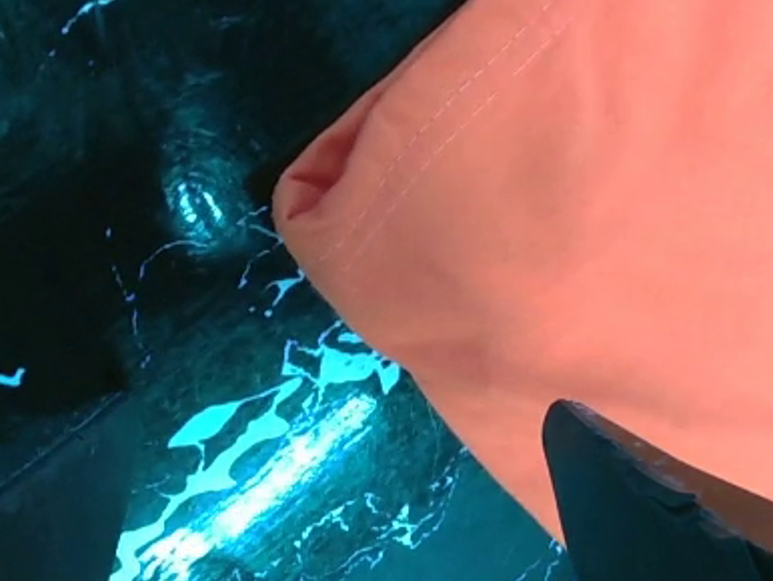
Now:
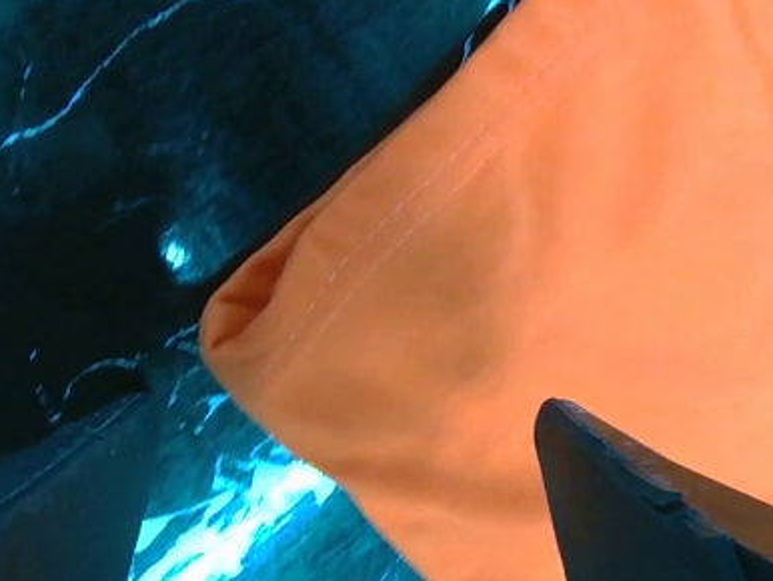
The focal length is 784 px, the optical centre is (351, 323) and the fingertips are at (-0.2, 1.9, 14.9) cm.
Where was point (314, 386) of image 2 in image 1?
[381, 269]
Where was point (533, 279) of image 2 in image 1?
[599, 163]
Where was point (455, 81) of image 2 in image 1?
out of view
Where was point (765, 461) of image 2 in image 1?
out of view
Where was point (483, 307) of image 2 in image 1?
[549, 192]
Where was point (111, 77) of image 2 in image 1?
out of view
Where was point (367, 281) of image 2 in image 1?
[435, 160]
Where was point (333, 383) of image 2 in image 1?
[401, 267]
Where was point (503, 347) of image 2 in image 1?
[568, 234]
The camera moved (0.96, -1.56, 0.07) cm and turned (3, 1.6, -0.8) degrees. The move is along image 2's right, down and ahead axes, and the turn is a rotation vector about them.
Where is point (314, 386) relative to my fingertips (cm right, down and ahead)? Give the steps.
In image 1: (381, 269)
Lens distortion: small
With the camera's turn undone = (381, 269) rotated by (-3, -1.6, 0.8) degrees = (360, 310)
Parallax in y = 310 - 386 = -76 px
Pixels from centre = 310 - 323 = -13 px
Depth = (focal length * move down - pixels from centre * move ahead) / parallax = (784 * (-1.56) - (-13) * 0.07) / (-76) = (-1223.04 - (-0.91)) / (-76) = -1222.13 / (-76) = 16.1 cm
Right of the camera = (x - centre x) * depth / focal length = (314 - 351) * 16.1 / 784 = -0.8 cm
Down from the camera = (y - centre y) * depth / focal length = (386 - 323) * 16.1 / 784 = 1.3 cm
From the fingertips = (right, down, depth) - fingertips = (-0.8, 1.3, 16.1) - (-0.2, 1.9, 14.9) = (-0.6, -0.6, 1.2) cm
Between the fingers? maybe
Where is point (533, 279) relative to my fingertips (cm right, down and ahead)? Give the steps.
In image 1: (599, 163)
Lens distortion: small
With the camera's turn undone = (599, 163) rotated by (-3, -1.6, 0.8) degrees = (575, 210)
Parallax in y = 210 - 279 = -69 px
Pixels from centre = 210 - 323 = -113 px
Depth = (focal length * move down - pixels from centre * move ahead) / parallax = (784 * (-1.56) - (-113) * 0.07) / (-69) = (-1223.04 - (-7.91)) / (-69) = -1215.13 / (-69) = 17.6 cm
Right of the camera = (x - centre x) * depth / focal length = (533 - 351) * 17.6 / 784 = 4.1 cm
Down from the camera = (y - centre y) * depth / focal length = (279 - 323) * 17.6 / 784 = -1.0 cm
From the fingertips = (right, down, depth) - fingertips = (4.1, -1.0, 17.6) - (-0.2, 1.9, 14.9) = (4.3, -2.9, 2.7) cm
Between the fingers? no
